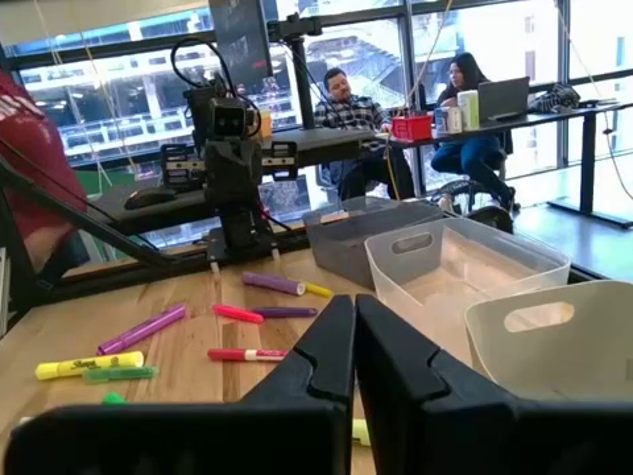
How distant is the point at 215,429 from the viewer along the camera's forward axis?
3.5 cm

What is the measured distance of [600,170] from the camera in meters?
3.808

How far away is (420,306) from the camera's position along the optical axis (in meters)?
0.393

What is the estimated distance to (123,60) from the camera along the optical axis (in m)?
2.864

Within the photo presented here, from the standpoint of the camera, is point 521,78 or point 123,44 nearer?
point 521,78

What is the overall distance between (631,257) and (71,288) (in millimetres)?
2779

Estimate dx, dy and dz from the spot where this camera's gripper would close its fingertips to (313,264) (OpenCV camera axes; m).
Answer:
(-0.016, 0.025, 0.595)

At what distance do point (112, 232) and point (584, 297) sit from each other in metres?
0.658

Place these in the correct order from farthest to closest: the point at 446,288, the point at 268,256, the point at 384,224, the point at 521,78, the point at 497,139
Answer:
1. the point at 497,139
2. the point at 521,78
3. the point at 268,256
4. the point at 384,224
5. the point at 446,288

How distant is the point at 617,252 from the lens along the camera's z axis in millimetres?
2497

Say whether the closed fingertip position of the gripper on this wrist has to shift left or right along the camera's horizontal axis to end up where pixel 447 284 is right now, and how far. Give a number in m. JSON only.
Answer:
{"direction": "right", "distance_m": 0.158}

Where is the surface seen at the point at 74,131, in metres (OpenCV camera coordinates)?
(-1.658, -0.727, 2.914)

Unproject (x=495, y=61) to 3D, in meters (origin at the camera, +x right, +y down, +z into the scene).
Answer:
(1.453, -1.432, 3.477)

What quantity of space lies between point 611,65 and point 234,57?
376.2 cm

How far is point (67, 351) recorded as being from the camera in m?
0.537

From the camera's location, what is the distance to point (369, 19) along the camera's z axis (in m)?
3.172

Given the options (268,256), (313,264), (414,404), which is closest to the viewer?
(414,404)

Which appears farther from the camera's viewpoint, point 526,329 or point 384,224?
point 384,224

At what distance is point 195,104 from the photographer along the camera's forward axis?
0.601 meters

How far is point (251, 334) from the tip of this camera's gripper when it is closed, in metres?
0.423

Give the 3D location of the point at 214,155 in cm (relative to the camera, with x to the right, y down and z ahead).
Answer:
(-13.1, -10.5, 54.9)

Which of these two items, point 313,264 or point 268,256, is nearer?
point 313,264

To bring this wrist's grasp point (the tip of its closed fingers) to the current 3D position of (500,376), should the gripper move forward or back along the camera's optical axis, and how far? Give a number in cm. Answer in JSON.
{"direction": "forward", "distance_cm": 23.7}

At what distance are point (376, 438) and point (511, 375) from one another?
0.312 meters

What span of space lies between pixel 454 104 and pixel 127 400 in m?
2.353

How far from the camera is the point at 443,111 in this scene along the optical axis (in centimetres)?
237.0

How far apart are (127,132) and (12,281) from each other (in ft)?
8.475
